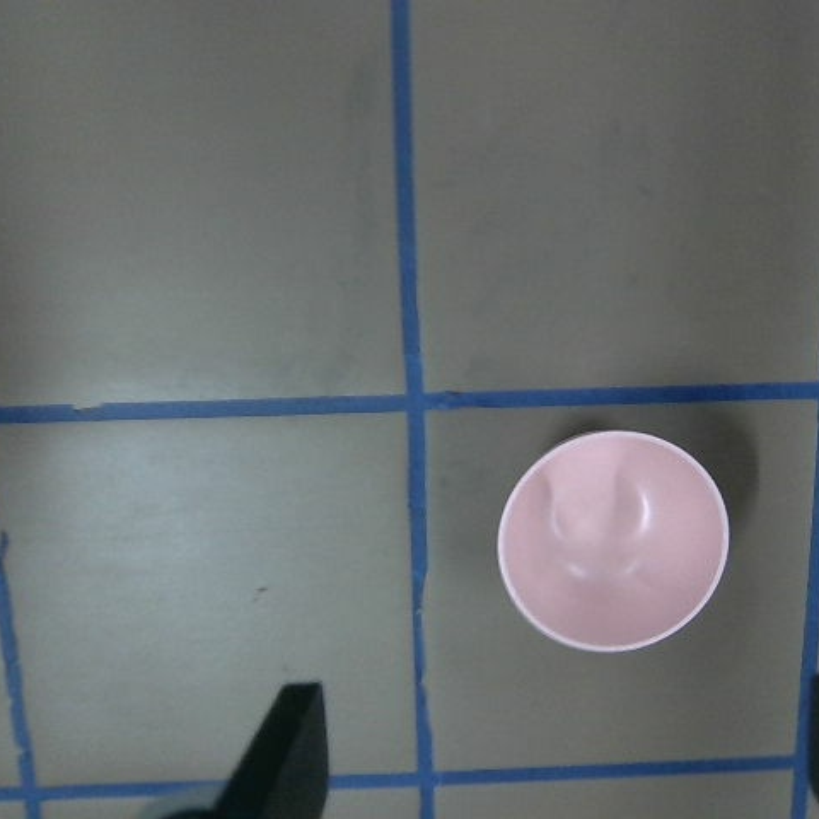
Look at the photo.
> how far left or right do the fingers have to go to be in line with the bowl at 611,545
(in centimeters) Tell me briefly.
Roughly 5 centimetres right for the bowl at 611,545.
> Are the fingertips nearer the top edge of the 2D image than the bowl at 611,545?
No.
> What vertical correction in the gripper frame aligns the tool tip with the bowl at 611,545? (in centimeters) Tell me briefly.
You'd move 5 centimetres down.
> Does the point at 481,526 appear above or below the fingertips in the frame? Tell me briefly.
In the frame, the point at 481,526 is above the fingertips.
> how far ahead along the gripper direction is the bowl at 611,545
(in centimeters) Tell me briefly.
30 centimetres ahead.
